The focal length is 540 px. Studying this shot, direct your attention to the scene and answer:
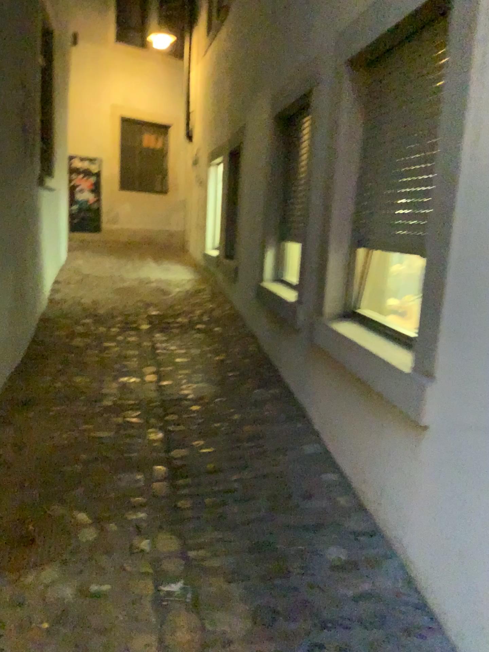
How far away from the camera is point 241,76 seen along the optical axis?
4781 millimetres

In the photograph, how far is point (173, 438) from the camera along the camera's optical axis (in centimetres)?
266

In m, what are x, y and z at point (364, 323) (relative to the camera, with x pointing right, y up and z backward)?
(0.57, -0.02, -2.56)

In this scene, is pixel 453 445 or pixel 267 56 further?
pixel 267 56

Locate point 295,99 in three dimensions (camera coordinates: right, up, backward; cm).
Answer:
(31, 131, -324)

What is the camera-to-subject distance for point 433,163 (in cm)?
166

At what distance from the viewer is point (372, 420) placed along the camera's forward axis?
2004 mm

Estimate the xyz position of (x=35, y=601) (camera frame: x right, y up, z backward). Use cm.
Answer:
(-60, -82, -158)

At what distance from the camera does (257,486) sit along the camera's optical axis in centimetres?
225

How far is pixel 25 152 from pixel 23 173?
0.56 feet

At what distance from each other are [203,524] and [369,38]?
77.9 inches

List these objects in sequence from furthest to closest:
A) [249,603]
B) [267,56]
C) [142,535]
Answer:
[267,56], [142,535], [249,603]

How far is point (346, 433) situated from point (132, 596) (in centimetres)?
104

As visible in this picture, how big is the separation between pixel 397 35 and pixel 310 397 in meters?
1.61

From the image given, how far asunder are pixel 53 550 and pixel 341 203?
6.16 ft

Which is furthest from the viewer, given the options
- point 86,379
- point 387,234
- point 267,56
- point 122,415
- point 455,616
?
point 267,56

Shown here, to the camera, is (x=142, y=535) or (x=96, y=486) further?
(x=96, y=486)

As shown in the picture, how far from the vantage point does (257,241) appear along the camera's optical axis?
4.18 meters

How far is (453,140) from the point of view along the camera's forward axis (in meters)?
1.50

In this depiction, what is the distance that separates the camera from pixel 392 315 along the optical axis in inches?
82.4

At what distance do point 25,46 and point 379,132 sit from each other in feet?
8.80

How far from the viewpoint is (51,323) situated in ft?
14.3

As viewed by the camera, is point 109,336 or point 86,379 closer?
point 86,379
